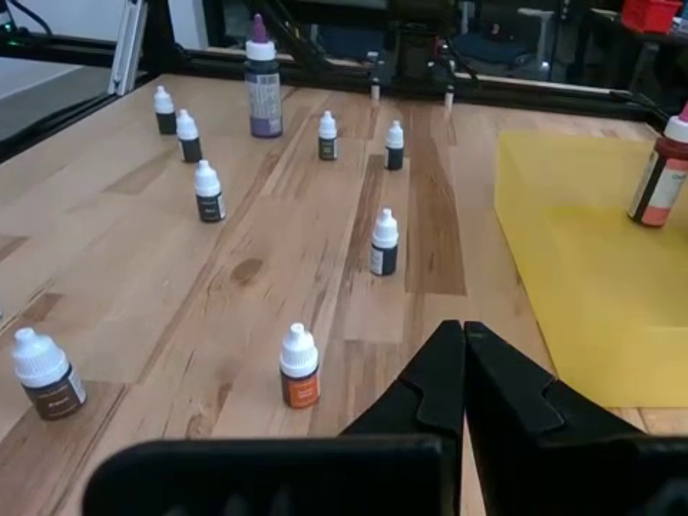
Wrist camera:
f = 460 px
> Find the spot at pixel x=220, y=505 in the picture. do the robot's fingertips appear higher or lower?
Higher
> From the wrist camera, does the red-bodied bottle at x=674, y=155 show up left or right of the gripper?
Right
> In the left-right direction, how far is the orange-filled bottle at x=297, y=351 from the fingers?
Left by 67 millimetres
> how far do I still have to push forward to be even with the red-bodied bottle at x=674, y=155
309 millimetres
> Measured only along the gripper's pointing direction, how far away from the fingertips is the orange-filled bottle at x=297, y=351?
99 millimetres
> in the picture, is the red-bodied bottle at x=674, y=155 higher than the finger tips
Yes
